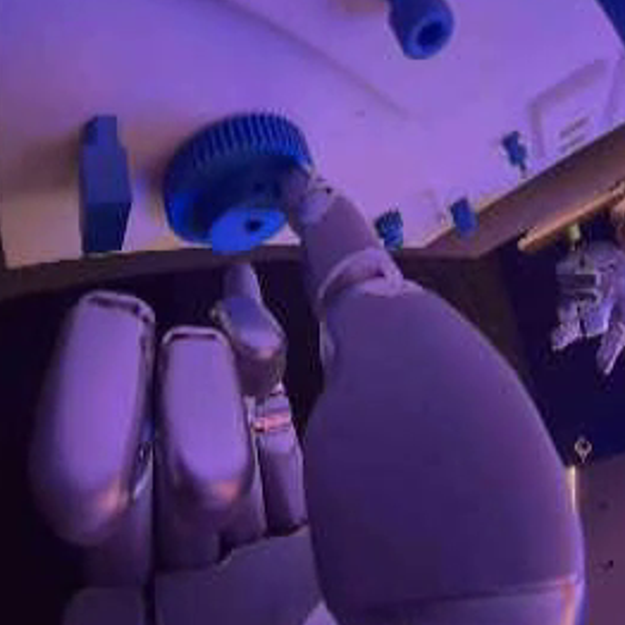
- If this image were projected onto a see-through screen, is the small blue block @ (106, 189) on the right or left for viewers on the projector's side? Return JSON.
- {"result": "left"}
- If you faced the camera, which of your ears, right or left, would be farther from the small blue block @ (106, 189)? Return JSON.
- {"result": "left"}
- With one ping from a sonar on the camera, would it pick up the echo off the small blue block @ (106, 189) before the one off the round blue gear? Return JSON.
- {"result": "yes"}
